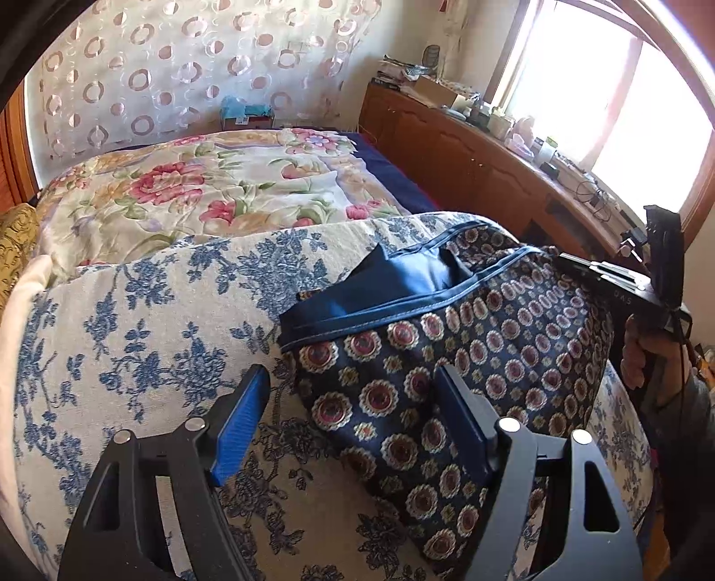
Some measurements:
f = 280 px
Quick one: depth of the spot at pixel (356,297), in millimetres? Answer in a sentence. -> The camera sees the spot at pixel (356,297) at a depth of 127mm.
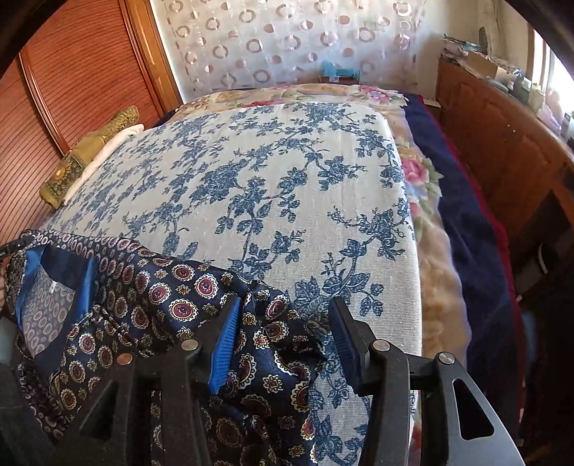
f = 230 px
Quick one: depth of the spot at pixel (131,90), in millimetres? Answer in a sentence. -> The camera sees the spot at pixel (131,90) at a depth of 877mm.
